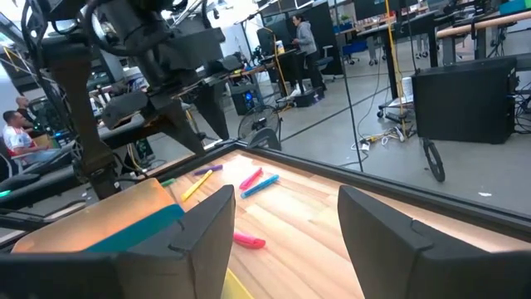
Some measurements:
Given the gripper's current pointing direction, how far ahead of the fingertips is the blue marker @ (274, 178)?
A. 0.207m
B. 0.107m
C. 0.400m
C

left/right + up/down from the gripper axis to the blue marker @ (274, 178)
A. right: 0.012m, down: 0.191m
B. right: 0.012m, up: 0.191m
A

